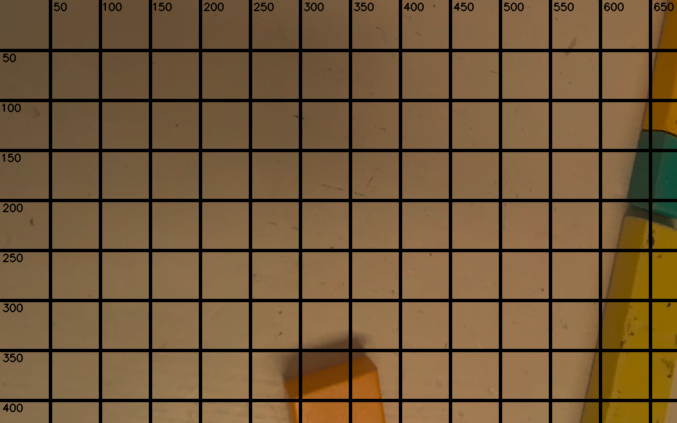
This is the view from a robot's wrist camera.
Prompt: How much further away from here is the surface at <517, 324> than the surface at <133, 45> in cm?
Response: 3.7 centimeters.

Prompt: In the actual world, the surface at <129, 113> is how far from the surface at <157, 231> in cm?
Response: 3.5 centimeters.

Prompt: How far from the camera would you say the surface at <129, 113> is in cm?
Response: 18.7 centimeters.

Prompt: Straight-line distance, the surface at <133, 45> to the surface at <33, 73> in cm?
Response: 2.8 centimeters.

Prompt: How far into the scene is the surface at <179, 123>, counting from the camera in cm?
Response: 19.0 centimeters.

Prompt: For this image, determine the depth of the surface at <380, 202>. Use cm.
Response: 20.6 centimeters.

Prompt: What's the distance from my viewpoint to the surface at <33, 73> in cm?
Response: 18.1 centimeters.

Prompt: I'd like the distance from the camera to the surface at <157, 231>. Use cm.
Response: 19.2 centimeters.

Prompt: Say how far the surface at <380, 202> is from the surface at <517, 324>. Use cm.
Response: 7.0 centimeters.

